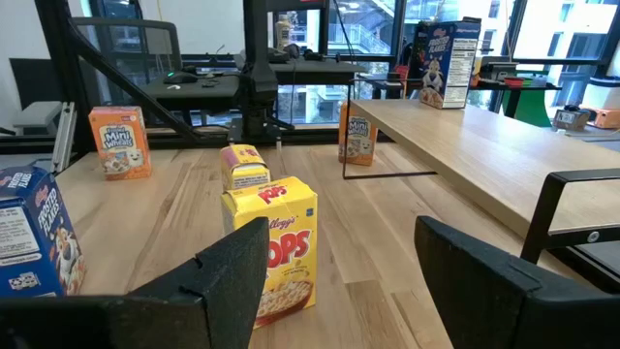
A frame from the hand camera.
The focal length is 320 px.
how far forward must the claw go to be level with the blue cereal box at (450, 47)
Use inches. 15.1 in.
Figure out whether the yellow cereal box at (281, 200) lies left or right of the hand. Left.
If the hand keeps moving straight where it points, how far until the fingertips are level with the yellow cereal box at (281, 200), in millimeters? 134 mm.
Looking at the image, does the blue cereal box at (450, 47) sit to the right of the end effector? Yes.
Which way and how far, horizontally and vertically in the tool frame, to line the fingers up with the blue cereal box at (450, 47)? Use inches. Right 7.1 in / up 2.7 in.
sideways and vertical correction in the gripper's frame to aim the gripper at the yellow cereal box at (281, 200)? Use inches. Left 1.5 in / down 2.1 in.
